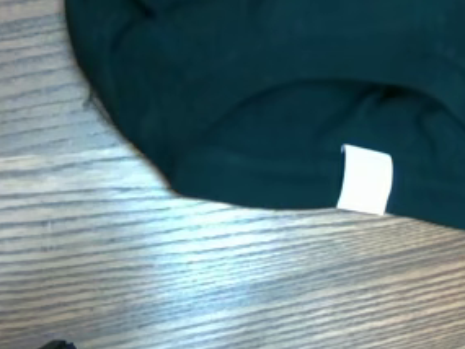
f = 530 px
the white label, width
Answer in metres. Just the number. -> 0.027
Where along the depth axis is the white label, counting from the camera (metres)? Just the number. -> 0.274
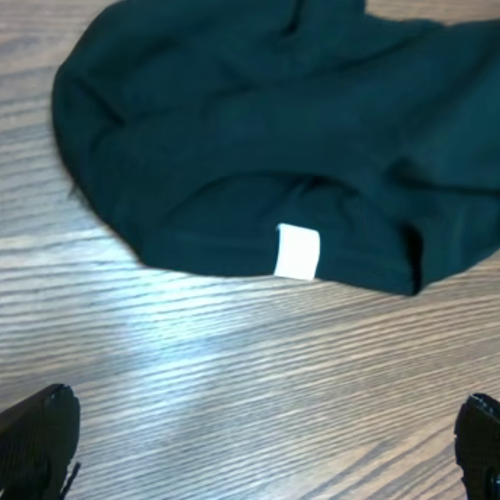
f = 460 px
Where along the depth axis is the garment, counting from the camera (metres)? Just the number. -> 0.293
